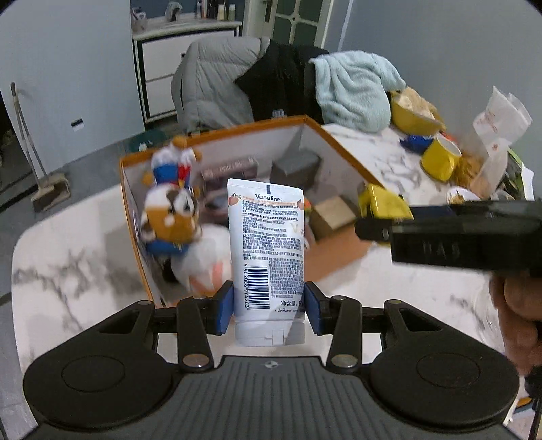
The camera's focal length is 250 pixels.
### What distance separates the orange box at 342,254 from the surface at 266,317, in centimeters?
19.6

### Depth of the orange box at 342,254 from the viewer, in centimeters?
30.1

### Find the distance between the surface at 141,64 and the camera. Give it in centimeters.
109.9

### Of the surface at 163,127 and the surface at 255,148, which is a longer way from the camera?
surface at 163,127

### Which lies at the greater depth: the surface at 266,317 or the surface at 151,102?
surface at 151,102

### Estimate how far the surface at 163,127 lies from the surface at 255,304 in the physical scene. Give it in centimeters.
173.0

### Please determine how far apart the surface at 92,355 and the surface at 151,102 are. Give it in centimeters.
170.3

